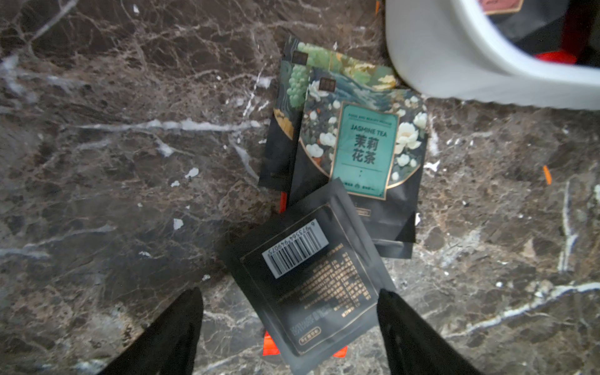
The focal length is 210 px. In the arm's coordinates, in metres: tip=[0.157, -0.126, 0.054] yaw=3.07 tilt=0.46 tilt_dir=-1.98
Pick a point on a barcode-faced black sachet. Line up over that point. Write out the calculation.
Barcode-faced black sachet: pixel (312, 276)
Going straight down, the gripper lands at: (288, 275)
Gap right in the image ≈ 0.014 m
Gap up in the image ≈ -0.001 m
Image right, in the arm's axes = (cos(yaw), sin(yaw)) = (cos(3.07), sin(3.07)) = (-0.997, 0.072)
Image up, in the arm's axes = (-sin(yaw), cos(yaw)) = (-0.072, -0.997)
Move = gap right · image right + gap up · image up = 0.014 · (-0.997, 0.072) + (-0.001) · (-0.072, -0.997) = (-0.014, 0.002) m
Target = tip + move = (0.157, -0.126) + (-0.014, 0.002) = (0.143, -0.124) m
Length of the move = √((-0.014)² + 0.002²) = 0.014 m
Lined up before the move (within 0.02 m)? 0.014 < 0.02, so yes
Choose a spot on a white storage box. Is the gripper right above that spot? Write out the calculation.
White storage box: pixel (438, 65)
Going straight down, the gripper lands at: (288, 275)
Gap right in the image ≈ 0.078 m
Gap up in the image ≈ 0.107 m
Image right, in the arm's axes = (cos(yaw), sin(yaw)) = (cos(3.07), sin(3.07)) = (-0.997, 0.072)
Image up, in the arm's axes = (-sin(yaw), cos(yaw)) = (-0.072, -0.997)
Move = gap right · image right + gap up · image up = 0.078 · (-0.997, 0.072) + 0.107 · (-0.072, -0.997) = (-0.085, -0.101) m
Target = tip + move = (0.157, -0.126) + (-0.085, -0.101) = (0.072, -0.227) m
Length of the move = √((-0.085)² + (-0.101)²) = 0.132 m
Lined up (within 0.02 m)? 0.132 ≥ 0.02, so no
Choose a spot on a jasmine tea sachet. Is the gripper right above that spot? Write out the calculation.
Jasmine tea sachet: pixel (363, 146)
Going straight down, the gripper lands at: (288, 275)
Gap right in the image ≈ 0.045 m
Gap up in the image ≈ 0.069 m
Image right, in the arm's axes = (cos(yaw), sin(yaw)) = (cos(3.07), sin(3.07)) = (-0.997, 0.072)
Image up, in the arm's axes = (-sin(yaw), cos(yaw)) = (-0.072, -0.997)
Move = gap right · image right + gap up · image up = 0.045 · (-0.997, 0.072) + 0.069 · (-0.072, -0.997) = (-0.050, -0.066) m
Target = tip + move = (0.157, -0.126) + (-0.050, -0.066) = (0.107, -0.192) m
Length of the move = √((-0.050)² + (-0.066)²) = 0.083 m
Lined up (within 0.02 m)? 0.083 ≥ 0.02, so no
